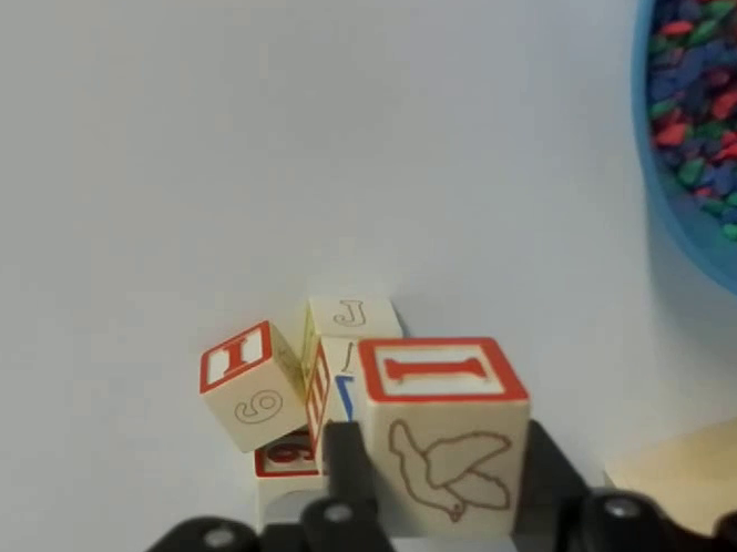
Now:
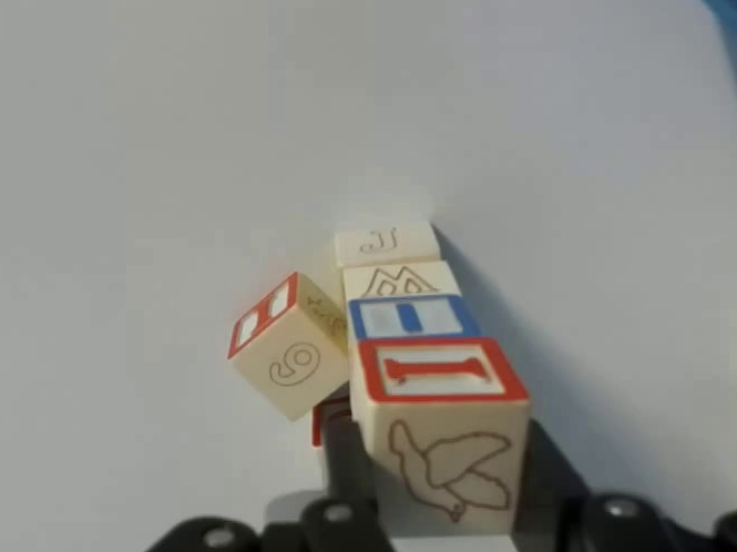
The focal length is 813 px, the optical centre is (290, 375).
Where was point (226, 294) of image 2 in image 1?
[200, 329]
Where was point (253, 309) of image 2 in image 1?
[221, 346]
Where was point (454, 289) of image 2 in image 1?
hidden
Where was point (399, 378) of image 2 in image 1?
moved
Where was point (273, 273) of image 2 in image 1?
[246, 318]
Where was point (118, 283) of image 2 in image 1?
[102, 302]
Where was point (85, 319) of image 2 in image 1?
[63, 328]
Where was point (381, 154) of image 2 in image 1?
[363, 239]
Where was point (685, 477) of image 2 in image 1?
hidden
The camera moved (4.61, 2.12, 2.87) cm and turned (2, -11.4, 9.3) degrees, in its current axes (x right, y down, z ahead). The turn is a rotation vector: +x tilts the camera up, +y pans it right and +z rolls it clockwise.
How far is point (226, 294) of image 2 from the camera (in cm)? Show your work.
In image 1: (200, 329)
Lens distortion: small
With the camera's turn undone = (200, 329) rotated by (-2, 11.4, -9.3) degrees = (358, 359)
Parallax in x = 358 - 226 = 132 px
Pixels from centre = 358 - 290 = 68 px
Depth = (focal length × move right - pixels from centre × move ahead) / parallax = (813 × 4.61 - 68 × 2.87) / 132 = (3747.93 - 195.16) / 132 = 3552.77 / 132 = 26.9 cm
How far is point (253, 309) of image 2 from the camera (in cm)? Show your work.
In image 1: (221, 346)
Lens distortion: small
With the camera's turn undone = (221, 346) rotated by (-2, 11.4, -9.3) degrees = (381, 373)
Parallax in x = 381 - 253 = 128 px
Pixels from centre = 381 - 290 = 91 px
Depth = (focal length × move right - pixels from centre × move ahead) / parallax = (813 × 4.61 - 91 × 2.87) / 128 = (3747.93 - 261.17) / 128 = 3486.76 / 128 = 27.2 cm
